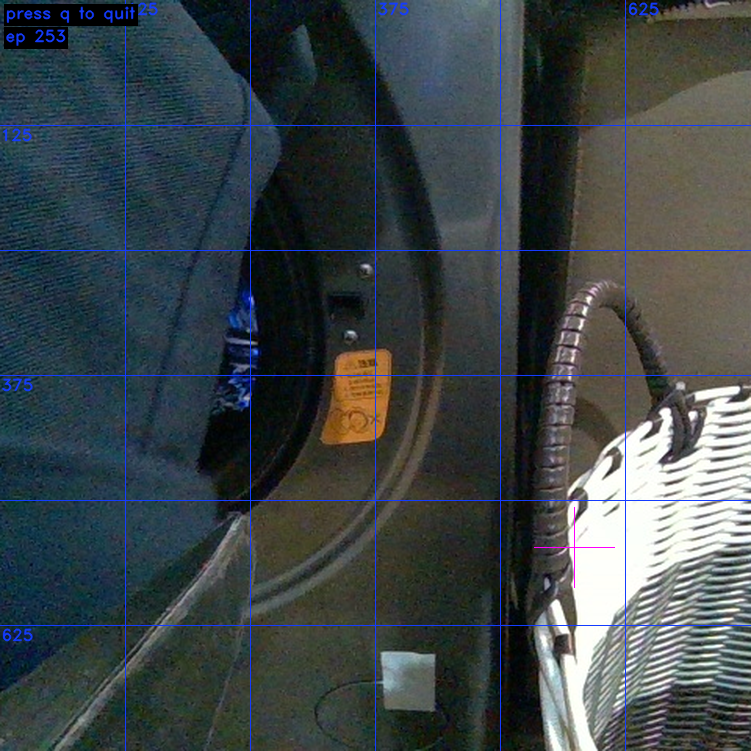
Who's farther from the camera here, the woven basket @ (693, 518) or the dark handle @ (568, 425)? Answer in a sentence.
I'd go with the woven basket.
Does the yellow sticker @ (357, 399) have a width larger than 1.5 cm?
Yes.
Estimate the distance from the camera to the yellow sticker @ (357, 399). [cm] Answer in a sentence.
The yellow sticker @ (357, 399) sits about 35.5 cm away.
